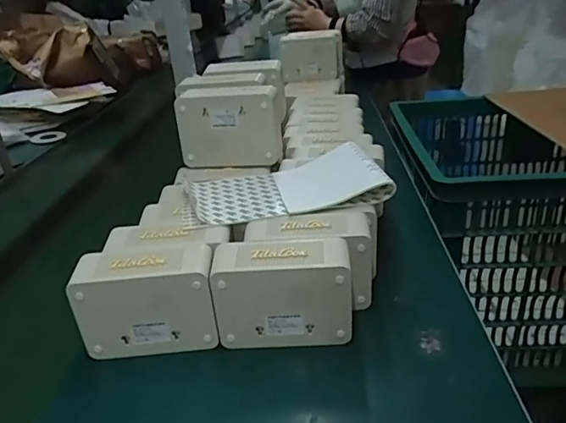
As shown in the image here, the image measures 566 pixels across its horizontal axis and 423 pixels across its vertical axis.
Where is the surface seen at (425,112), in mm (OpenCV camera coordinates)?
(325, -225, 1086)

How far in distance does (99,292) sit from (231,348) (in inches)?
5.81

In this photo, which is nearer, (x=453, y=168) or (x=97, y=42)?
(x=453, y=168)

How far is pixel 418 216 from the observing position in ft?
2.34

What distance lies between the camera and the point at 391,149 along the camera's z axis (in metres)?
1.01

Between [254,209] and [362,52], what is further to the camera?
[362,52]

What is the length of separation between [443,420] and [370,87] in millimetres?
1073

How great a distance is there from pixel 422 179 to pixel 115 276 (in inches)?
20.19

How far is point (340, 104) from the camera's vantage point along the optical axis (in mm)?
929

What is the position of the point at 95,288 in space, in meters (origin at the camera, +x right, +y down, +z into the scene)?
(-0.183, 0.076, 0.465)

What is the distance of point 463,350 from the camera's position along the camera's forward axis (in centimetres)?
47.9

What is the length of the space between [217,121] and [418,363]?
39.9cm

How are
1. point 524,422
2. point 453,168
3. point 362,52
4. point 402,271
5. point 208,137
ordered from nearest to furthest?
1. point 524,422
2. point 402,271
3. point 208,137
4. point 453,168
5. point 362,52

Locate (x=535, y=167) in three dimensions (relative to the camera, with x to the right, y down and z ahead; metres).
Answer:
(0.597, -0.103, 1.131)

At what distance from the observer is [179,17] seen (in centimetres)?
87.8

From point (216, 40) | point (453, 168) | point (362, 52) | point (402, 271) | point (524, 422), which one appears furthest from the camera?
point (216, 40)

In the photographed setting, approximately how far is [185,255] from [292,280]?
0.11 m

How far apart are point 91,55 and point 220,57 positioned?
0.77 meters

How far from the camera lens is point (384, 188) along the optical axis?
1.847ft

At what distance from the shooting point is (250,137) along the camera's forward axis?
0.67 meters

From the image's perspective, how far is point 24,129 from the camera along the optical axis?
123.6cm

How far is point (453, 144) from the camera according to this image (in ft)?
3.71

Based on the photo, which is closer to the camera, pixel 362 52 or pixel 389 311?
pixel 389 311
